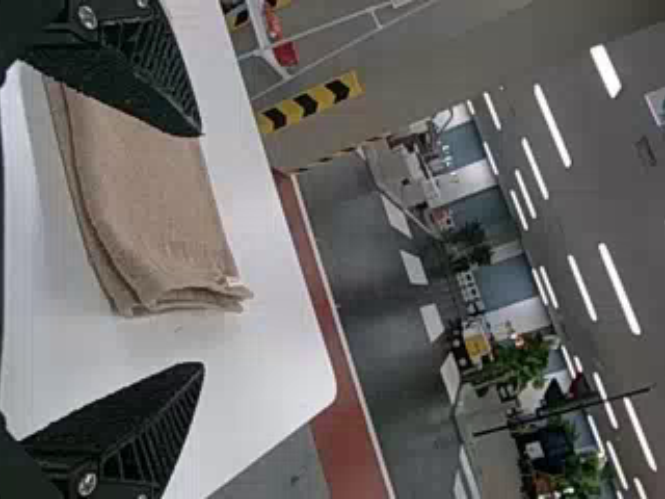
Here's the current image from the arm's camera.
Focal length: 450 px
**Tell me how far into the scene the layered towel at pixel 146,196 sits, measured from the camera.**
Around 41.6 cm.

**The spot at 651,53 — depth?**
About 294.5 cm.

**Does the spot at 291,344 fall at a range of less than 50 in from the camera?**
Yes

